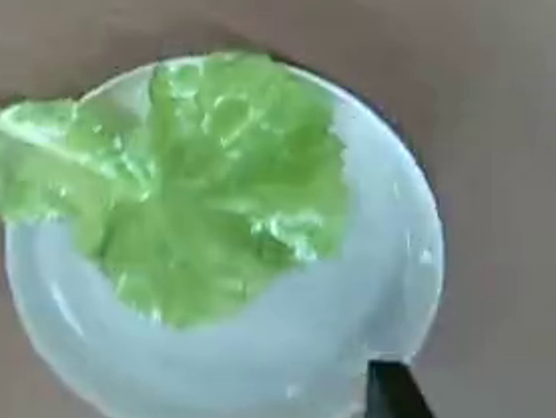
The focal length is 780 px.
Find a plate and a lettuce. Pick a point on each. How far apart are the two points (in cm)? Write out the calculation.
Plate: pixel (259, 380), depth ≈ 35.4 cm
Lettuce: pixel (197, 199), depth ≈ 32.3 cm
Offset in the image plane ≈ 9.0 cm
Depth offset = 35.4 - 32.3 = 3.1 cm
Distance = sqrt(offset in the image plane^2 + depth offset^2) = sqrt(9.0^2 + 3.1^2) = 9.5 cm
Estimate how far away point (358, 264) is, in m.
0.329
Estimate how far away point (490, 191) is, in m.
0.327
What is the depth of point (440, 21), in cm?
30.5
